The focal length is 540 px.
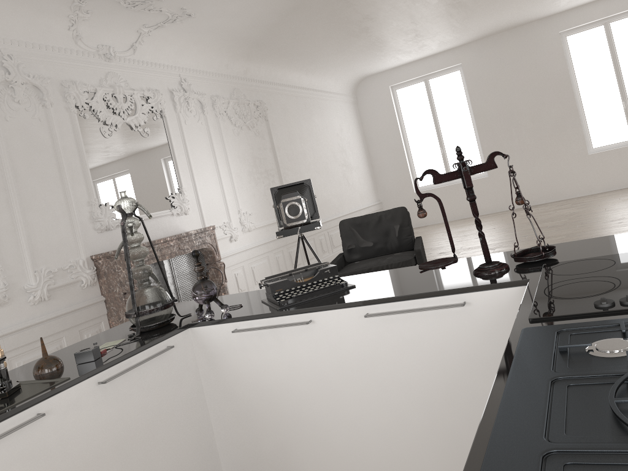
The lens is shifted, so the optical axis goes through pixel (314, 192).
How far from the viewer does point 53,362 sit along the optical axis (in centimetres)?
211

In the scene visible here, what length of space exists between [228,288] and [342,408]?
5.47 m

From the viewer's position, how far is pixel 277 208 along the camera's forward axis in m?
6.53

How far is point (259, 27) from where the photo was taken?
7701mm

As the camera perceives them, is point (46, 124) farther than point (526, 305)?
Yes

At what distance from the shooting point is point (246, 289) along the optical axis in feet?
25.5

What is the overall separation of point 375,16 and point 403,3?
508 mm

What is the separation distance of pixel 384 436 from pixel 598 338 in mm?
1158

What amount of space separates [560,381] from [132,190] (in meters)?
5.89

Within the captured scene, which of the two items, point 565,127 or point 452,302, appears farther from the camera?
point 565,127

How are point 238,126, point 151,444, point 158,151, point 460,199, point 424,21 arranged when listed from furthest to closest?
point 460,199 > point 424,21 > point 238,126 > point 158,151 > point 151,444

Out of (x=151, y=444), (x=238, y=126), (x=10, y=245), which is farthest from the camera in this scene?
(x=238, y=126)

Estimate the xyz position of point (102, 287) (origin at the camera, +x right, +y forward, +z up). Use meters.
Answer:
(-2.18, 5.57, -0.98)

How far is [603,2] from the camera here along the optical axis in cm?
1087

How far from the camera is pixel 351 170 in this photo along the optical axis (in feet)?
39.8

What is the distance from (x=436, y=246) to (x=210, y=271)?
13.6 ft

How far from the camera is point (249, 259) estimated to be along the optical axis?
799 centimetres

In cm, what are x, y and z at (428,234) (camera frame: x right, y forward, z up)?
(233, 1106, -87)

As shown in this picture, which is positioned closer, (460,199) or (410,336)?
(410,336)

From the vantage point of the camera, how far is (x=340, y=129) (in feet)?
39.6

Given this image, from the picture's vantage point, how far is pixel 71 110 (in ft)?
18.7

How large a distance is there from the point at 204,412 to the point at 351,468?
2.27 ft

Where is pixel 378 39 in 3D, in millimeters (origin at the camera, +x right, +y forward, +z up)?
(1183, 9914, 2790)
